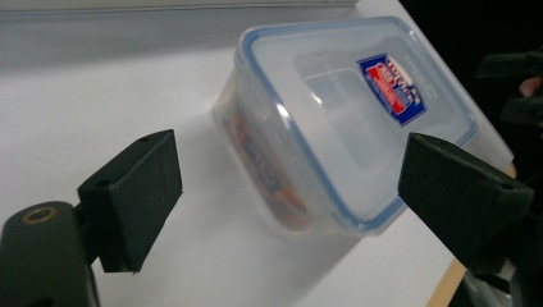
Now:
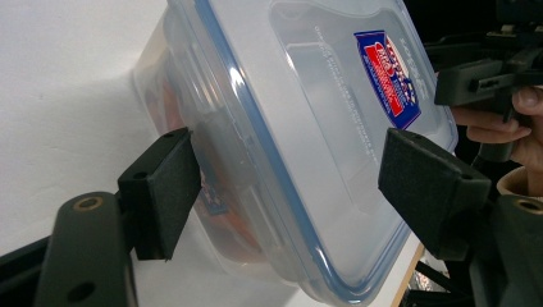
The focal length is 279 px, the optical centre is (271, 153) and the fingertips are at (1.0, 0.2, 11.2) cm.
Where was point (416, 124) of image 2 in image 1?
[421, 119]
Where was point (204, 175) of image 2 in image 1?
[264, 166]
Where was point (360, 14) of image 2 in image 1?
[363, 46]
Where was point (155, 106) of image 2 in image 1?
[230, 128]
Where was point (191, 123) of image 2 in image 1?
[253, 133]
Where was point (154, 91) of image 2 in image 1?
[228, 118]
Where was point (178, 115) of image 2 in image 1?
[245, 131]
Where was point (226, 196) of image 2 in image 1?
[279, 176]
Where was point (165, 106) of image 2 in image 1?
[236, 126]
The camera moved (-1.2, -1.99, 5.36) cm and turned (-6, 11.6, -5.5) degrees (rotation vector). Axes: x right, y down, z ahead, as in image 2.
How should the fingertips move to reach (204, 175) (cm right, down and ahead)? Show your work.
Match in image 1: (264, 166)
Lens distortion: small
Without the rotation = (264, 166) rotated by (6, -11.6, 5.5) degrees = (207, 133)
Disparity in y = 133 - 175 = -42 px
Pixels from centre = 133 - 153 = -20 px
Depth = (focal length * move down - pixels from centre * move ahead) / disparity = (279 * (-1.99) - (-20) * 5.36) / (-42) = (-555.21 - (-107.2)) / (-42) = -448.01 / (-42) = 10.7 cm
Right of the camera = (x - centre x) * depth / focal length = (204 - 271) * 10.7 / 279 = -2.6 cm
Down from the camera = (y - centre y) * depth / focal length = (175 - 153) * 10.7 / 279 = 0.8 cm
Offset = (right, down, depth) - fingertips = (-2.6, 0.8, 10.7) - (1.0, 0.2, 11.2) = (-3.6, 0.6, -0.5) cm
Would the fingertips close on that exact spot? maybe
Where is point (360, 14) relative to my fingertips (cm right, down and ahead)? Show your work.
Match in image 1: (363, 46)
Lens distortion: small
Without the rotation = (363, 46) rotated by (6, -11.6, 5.5) degrees = (317, 24)
Disparity in x = 317 - 360 = -43 px
Pixels from centre = 317 - 271 = 46 px
Depth = (focal length * move right - pixels from centre * move ahead) / disparity = (279 * (-1.2) - 46 * 5.36) / (-43) = (-334.8 - 246.56) / (-43) = -581.36 / (-43) = 13.5 cm
Right of the camera = (x - centre x) * depth / focal length = (360 - 271) * 13.5 / 279 = 4.3 cm
Down from the camera = (y - centre y) * depth / focal length = (14 - 153) * 13.5 / 279 = -6.7 cm
Offset = (right, down, depth) - fingertips = (4.3, -6.7, 13.5) - (1.0, 0.2, 11.2) = (3.3, -6.9, 2.3) cm
Would the fingertips close on that exact spot? no
